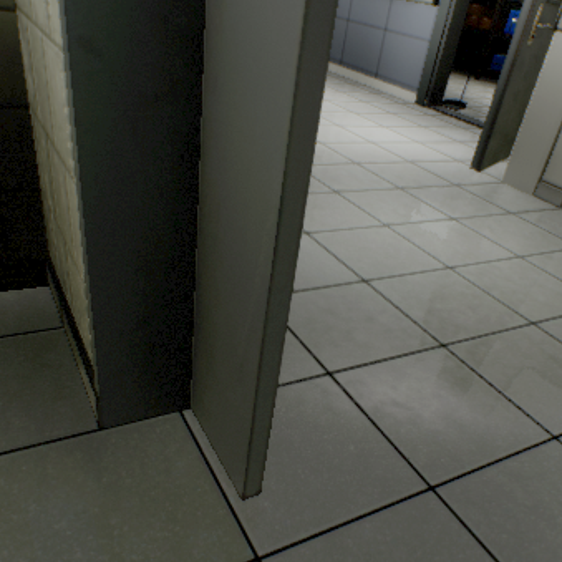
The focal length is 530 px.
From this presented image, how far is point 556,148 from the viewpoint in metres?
3.62

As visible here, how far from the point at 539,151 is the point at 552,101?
0.31 metres

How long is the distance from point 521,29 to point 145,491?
3.72 metres

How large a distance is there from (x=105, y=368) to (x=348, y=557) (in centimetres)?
72

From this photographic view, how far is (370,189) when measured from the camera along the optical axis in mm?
3413

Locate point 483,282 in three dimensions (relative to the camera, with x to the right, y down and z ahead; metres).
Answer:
(0.93, 0.02, 2.44)

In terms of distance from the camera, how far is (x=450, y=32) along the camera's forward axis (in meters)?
5.96

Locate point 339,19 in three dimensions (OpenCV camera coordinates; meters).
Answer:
(0.78, -3.44, 7.58)

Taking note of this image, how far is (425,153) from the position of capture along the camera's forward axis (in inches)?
175

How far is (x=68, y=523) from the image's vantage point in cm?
110

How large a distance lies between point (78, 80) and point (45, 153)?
66 centimetres

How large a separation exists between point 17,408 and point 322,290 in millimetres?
1205

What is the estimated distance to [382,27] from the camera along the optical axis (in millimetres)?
6845

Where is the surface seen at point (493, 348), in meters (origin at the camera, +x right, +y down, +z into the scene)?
(0.79, 0.26, 1.94)

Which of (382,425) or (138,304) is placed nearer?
(138,304)

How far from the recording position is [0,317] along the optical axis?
174cm

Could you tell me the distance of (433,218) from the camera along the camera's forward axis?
10.2 ft

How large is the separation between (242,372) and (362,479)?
0.48m

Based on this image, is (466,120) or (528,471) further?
(466,120)

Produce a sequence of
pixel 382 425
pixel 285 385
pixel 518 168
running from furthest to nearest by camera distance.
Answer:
pixel 518 168
pixel 285 385
pixel 382 425

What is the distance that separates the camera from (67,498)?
116 centimetres

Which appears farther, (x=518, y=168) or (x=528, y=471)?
(x=518, y=168)

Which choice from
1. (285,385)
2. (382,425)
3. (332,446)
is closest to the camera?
(332,446)
